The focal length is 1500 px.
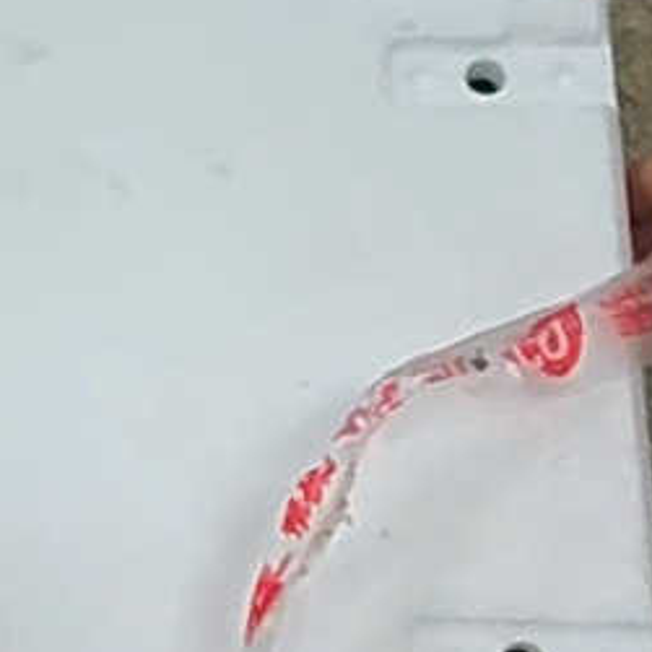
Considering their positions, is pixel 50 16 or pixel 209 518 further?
pixel 50 16

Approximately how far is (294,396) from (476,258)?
0.086 metres

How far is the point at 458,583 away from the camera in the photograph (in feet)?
1.654

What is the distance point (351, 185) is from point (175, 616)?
0.563ft

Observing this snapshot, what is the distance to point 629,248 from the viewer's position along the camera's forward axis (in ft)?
1.871

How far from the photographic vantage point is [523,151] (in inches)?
22.15

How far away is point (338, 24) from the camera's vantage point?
57.6cm

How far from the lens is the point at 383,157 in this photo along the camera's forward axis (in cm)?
56.1

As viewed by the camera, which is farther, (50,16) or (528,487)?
(50,16)

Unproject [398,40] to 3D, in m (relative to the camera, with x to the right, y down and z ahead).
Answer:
(0.027, -0.108, 0.575)

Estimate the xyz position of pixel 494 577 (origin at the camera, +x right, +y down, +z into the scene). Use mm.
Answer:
(57, 85, 505)

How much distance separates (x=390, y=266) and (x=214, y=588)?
134 millimetres

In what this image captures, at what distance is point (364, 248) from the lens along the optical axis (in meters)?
0.547

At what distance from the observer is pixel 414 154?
562 millimetres

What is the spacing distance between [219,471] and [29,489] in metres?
0.066

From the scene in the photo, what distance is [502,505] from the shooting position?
51.0cm

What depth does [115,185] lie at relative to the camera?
549 millimetres

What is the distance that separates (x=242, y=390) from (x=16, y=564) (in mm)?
99

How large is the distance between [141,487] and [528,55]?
0.220 metres

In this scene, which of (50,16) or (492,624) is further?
(50,16)

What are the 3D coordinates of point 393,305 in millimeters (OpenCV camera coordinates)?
(24, -7, 539)
